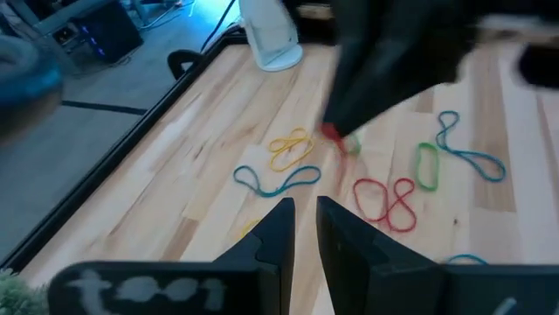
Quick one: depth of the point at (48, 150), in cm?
About 217.7 centimetres
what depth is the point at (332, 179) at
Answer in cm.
About 38.1 centimetres
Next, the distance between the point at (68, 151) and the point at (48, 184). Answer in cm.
About 31.0 centimetres
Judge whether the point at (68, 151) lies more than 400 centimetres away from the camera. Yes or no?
No
